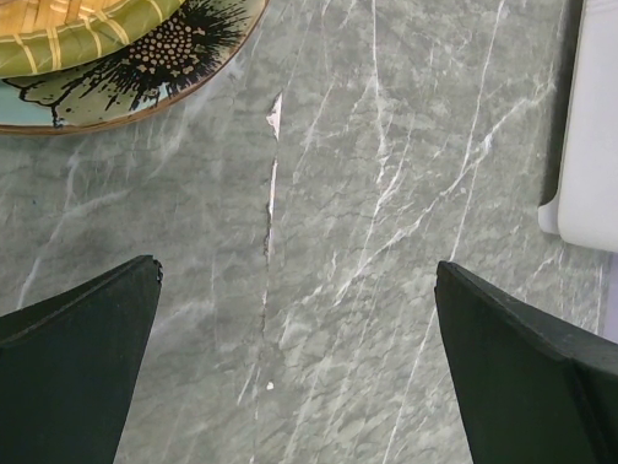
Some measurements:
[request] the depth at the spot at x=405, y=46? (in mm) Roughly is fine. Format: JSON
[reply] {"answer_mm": 340}
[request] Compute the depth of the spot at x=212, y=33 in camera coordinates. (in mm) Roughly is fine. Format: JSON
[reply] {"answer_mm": 176}
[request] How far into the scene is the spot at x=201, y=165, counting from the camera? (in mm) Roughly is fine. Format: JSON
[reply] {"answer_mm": 250}
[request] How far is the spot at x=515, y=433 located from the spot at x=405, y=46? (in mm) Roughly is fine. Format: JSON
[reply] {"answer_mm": 305}
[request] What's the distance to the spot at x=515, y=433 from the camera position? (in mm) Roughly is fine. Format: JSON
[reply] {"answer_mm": 90}
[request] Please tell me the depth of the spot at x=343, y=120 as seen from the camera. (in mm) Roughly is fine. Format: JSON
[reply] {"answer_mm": 310}
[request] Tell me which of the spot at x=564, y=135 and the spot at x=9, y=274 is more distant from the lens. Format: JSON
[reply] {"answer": "spot at x=564, y=135"}
